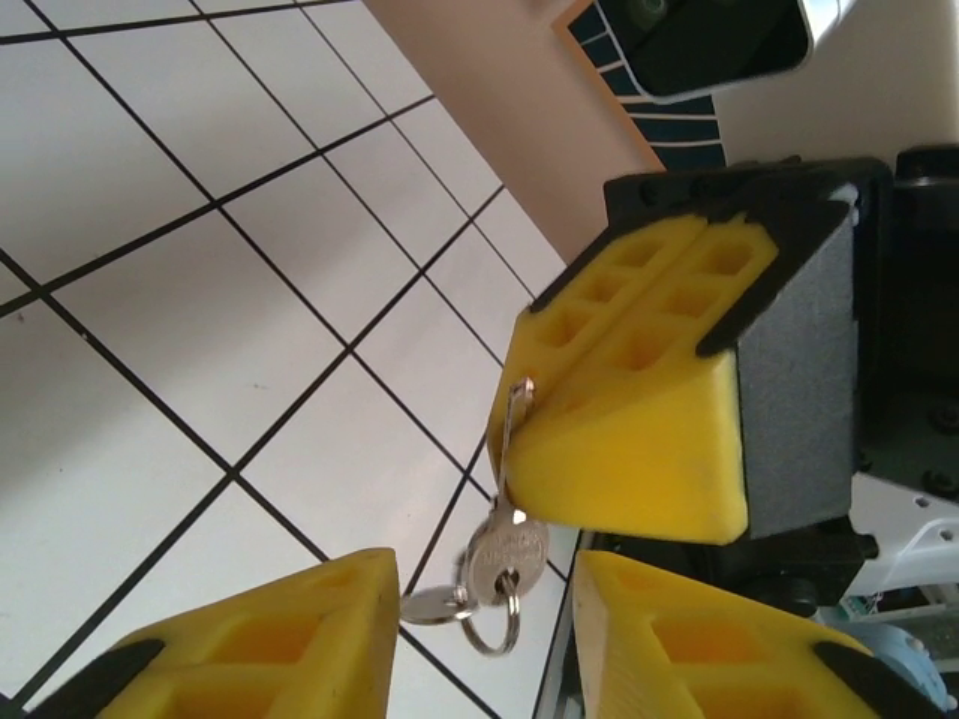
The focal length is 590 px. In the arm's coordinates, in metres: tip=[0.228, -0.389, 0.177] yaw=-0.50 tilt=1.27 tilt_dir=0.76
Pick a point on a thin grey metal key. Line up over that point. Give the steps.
Thin grey metal key: at (510, 551)
Where the gripper would land: (114, 703)
Gap right in the picture: about 0.009 m
Gap up in the picture: about 0.007 m
Picture right, in the arm's axes = (cos(yaw), sin(yaw)) = (cos(-0.50), sin(-0.50)) = (0.878, -0.479)
Picture up, in the arm's axes = (-sin(yaw), cos(yaw)) = (0.479, 0.878)
Move = gap right * picture right + gap up * picture up = 0.009 * (0.878, -0.479) + 0.007 * (0.479, 0.878) = (0.011, 0.002) m
Target = tip + move = (0.228, -0.389) + (0.011, 0.002) = (0.239, -0.387) m
Distance to move = sqrt(0.011^2 + 0.002^2) = 0.011 m
Lined up before the move (within 0.02 m)? 0.011 < 0.02, so yes
